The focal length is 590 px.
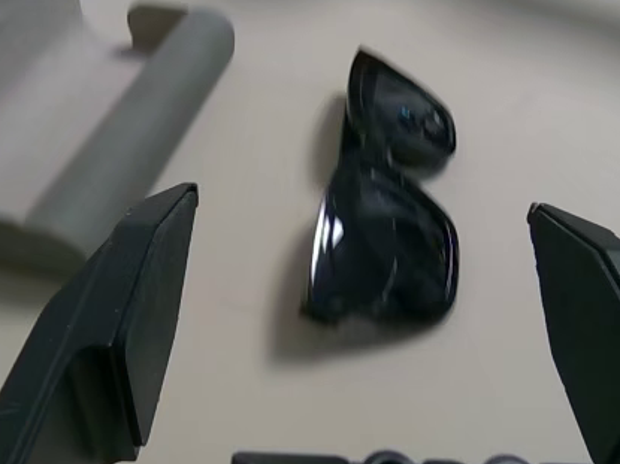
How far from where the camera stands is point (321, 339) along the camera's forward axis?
0.197 m

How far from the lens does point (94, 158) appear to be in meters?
0.215

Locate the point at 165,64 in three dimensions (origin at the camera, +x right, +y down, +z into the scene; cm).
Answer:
(-6.4, -7.4, 25.7)

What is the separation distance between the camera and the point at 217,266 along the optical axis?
215 millimetres

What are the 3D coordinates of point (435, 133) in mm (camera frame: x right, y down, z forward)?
(55, -43, 255)

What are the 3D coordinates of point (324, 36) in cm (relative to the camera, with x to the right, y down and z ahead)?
(0.8, -11.2, 33.1)

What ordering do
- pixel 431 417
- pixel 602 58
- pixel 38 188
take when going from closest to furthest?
pixel 431 417 → pixel 38 188 → pixel 602 58

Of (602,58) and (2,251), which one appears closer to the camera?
(2,251)

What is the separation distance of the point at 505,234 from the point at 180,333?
5.02 inches

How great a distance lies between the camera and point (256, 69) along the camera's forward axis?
1.001 ft

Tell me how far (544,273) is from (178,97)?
182mm

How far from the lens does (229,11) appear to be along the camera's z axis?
1.140ft

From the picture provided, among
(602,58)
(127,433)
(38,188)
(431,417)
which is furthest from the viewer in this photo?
(602,58)

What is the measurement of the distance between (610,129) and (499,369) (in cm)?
15.4

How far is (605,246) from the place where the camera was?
0.099 meters

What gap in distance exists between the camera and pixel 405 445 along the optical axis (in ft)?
0.569

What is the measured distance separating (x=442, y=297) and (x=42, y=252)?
0.136 meters

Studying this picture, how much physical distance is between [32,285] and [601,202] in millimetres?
224

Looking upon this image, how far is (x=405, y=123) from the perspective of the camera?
25.3 cm

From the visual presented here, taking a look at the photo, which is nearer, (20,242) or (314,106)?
(20,242)

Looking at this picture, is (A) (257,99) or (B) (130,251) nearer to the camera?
(B) (130,251)

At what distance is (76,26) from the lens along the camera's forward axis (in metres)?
0.307

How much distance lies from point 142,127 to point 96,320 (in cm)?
16.3
